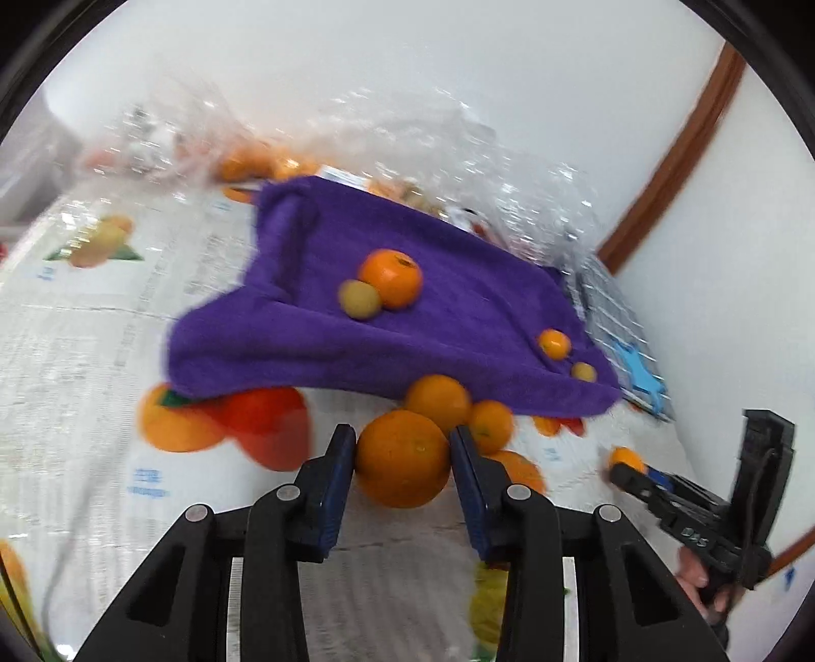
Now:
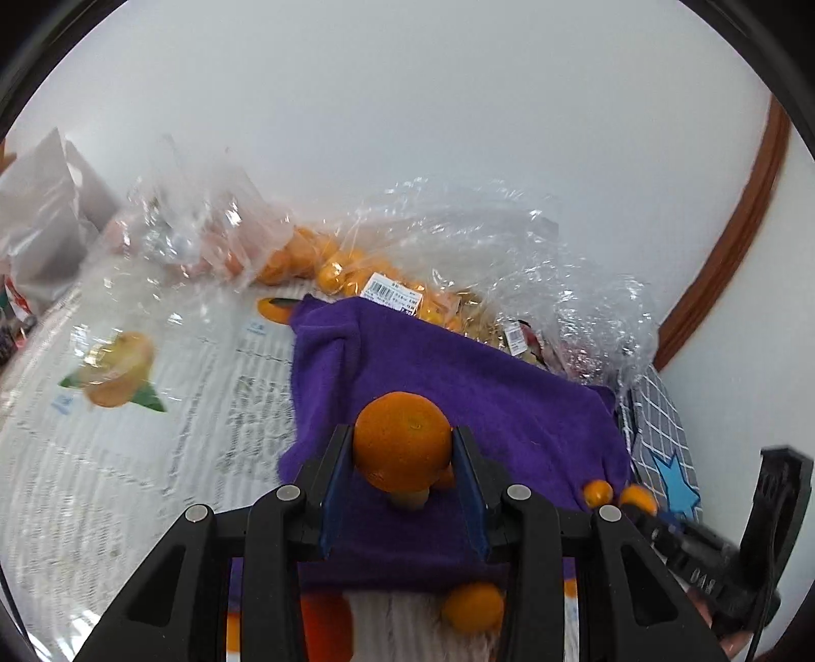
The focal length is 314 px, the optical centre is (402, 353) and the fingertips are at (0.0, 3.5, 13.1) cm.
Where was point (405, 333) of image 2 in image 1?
[355, 203]
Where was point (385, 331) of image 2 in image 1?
[337, 202]
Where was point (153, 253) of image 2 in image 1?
[131, 162]
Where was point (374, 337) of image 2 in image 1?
[326, 207]
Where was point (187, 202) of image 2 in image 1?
[167, 111]
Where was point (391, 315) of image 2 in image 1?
[342, 188]
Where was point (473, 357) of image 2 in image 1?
[418, 226]
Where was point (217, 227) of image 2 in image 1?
[189, 133]
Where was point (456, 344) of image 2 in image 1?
[402, 215]
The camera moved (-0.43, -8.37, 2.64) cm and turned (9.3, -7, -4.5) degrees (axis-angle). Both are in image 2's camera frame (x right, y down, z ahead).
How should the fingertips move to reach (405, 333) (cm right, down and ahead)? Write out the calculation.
Match in image 1: (355, 203)
Lens distortion: too large to triangulate
Depth by eye ≈ 27.5 cm
Right of the camera = (x − centre x) × depth / focal length = (405 − 402) × 27.5 / 314 = 0.3 cm
Down from the camera = (y − centre y) × depth / focal length = (333 − 353) × 27.5 / 314 = -1.8 cm
Offset = (right, down, depth) − fingertips = (0.3, -1.8, 27.5) − (0.0, 3.5, 13.1) = (0.3, -5.3, 14.4) cm
Between the fingers? no
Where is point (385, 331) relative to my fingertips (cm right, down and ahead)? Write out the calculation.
Match in image 1: (337, 202)
Lens distortion: too large to triangulate
Depth by eye ≈ 26.8 cm
Right of the camera = (x − centre x) × depth / focal length = (385 − 402) × 26.8 / 314 = -1.5 cm
Down from the camera = (y − centre y) × depth / focal length = (331 − 353) × 26.8 / 314 = -1.9 cm
Offset = (right, down, depth) − fingertips = (-1.5, -1.9, 26.8) − (0.0, 3.5, 13.1) = (-1.5, -5.4, 13.7) cm
Between the fingers? no
